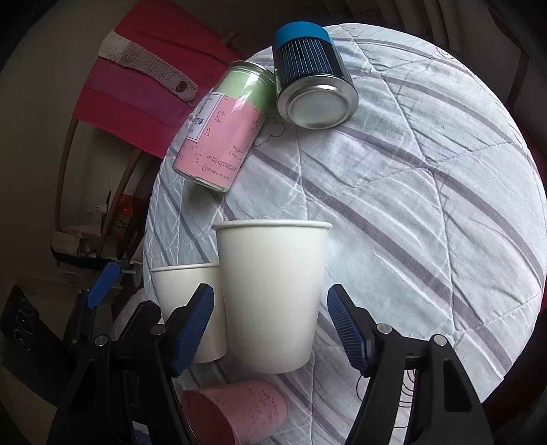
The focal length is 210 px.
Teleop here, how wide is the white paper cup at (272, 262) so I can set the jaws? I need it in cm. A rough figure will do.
5 cm
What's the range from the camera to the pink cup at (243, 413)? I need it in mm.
102 mm
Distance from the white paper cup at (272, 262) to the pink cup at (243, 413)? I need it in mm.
107 mm
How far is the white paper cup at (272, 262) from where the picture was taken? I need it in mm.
99 mm
